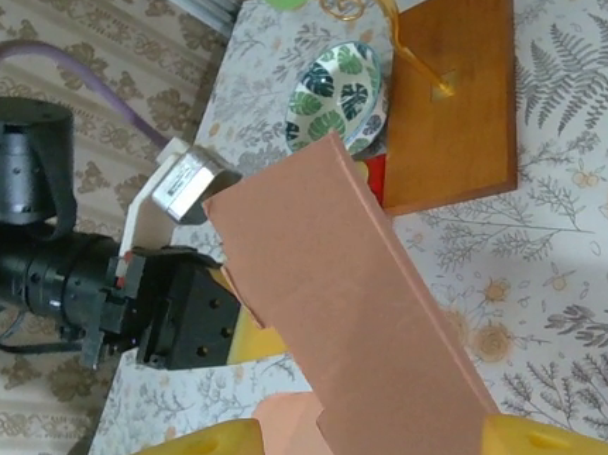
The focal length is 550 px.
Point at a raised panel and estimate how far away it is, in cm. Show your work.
Pixel: (349, 319)
Edges: (298, 363), (426, 288)
Size in the image = √((426 − 298)² + (363 − 288)²) = 148 px
Physical size ≈ 4.1 cm
Distance from the camera = focal length × physical size / size in the image = 550 × 4.1 / 148 = 15.2 cm
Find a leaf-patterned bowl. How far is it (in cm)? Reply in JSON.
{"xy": [340, 92], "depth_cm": 56.9}
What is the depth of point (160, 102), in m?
0.839
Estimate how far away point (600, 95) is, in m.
0.400
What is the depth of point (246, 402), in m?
0.559
